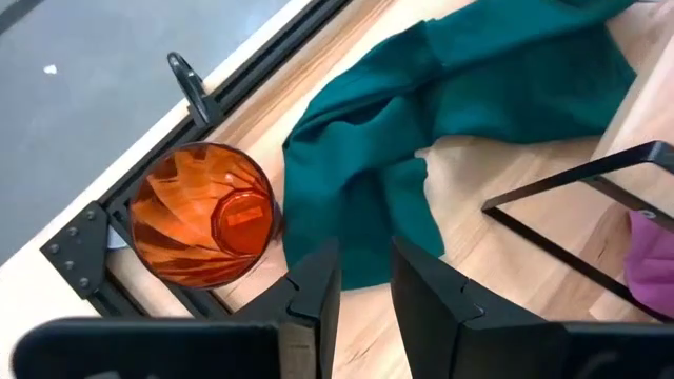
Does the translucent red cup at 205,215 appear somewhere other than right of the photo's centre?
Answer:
yes
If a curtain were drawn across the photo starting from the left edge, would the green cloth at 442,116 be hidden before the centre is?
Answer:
no
